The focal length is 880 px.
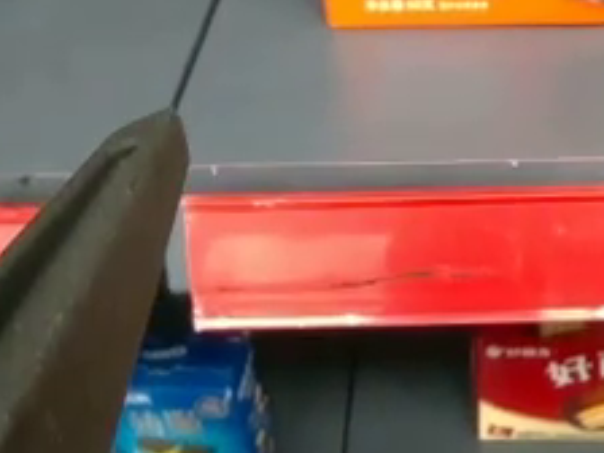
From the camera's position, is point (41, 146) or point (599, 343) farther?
point (599, 343)

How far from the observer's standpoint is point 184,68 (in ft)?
1.044

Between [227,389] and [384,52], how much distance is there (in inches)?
13.46

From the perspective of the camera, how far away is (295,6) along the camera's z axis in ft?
1.120

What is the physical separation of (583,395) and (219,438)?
10.20 inches

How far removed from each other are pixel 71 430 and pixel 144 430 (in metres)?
0.551

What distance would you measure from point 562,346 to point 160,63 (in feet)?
1.276

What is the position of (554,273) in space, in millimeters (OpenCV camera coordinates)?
(76, 15, 258)

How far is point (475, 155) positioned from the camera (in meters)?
0.258

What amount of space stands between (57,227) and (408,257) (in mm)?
172

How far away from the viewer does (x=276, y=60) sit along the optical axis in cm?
31.3

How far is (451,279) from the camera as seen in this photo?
0.868 ft

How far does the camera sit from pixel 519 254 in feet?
0.847

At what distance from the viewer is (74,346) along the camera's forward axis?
93 millimetres

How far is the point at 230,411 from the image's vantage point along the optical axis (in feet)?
1.996

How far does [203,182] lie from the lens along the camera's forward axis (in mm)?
272

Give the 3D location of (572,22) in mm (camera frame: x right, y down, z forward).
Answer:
(98, -74, 304)

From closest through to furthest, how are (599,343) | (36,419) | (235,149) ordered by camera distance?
(36,419) → (235,149) → (599,343)

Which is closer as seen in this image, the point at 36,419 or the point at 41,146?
the point at 36,419

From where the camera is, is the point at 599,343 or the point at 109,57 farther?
the point at 599,343

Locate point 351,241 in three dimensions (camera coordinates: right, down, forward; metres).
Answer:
(0.016, 0.004, 0.265)

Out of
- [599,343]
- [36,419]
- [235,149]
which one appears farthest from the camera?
[599,343]

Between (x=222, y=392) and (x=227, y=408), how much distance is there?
0.015 metres
